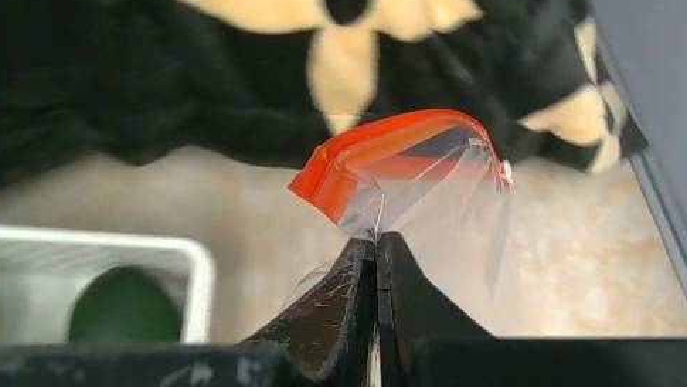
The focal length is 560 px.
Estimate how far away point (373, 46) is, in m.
0.302
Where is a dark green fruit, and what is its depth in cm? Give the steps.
Pixel: (123, 308)
Opposite edges: (75, 304), (173, 304)
Span in pixels = 173 − 75 = 98 px
True span ≈ 5.1 cm
Distance = focal length × true span / span in pixels = 560 × 5.1 / 98 = 29.1 cm
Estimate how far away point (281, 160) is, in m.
0.339
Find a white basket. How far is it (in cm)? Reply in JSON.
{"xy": [34, 272], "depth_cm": 33.8}
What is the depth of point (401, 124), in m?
0.191
